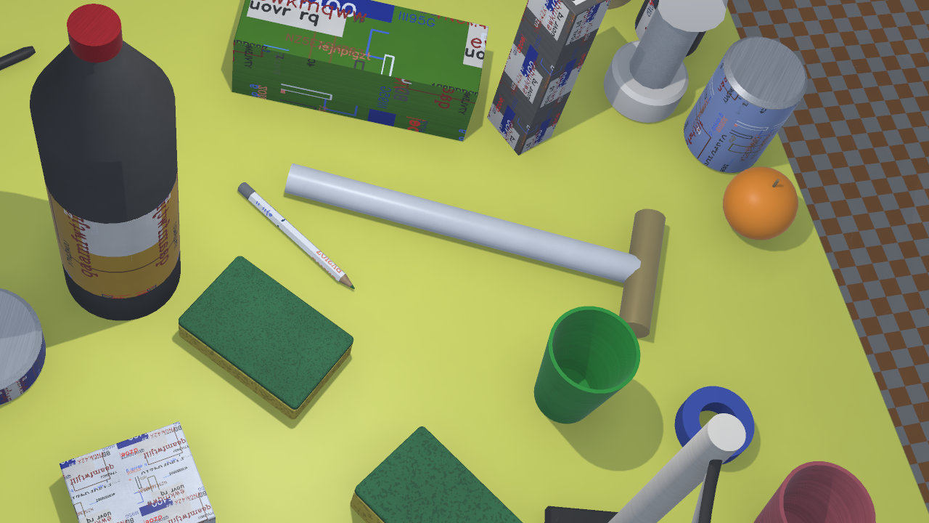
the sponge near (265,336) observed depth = 0.969 m
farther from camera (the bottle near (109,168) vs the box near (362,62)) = the box
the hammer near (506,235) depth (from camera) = 1.052 m
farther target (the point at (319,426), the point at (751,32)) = the point at (751,32)
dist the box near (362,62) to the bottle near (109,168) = 0.310 m
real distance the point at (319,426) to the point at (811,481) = 0.373 m
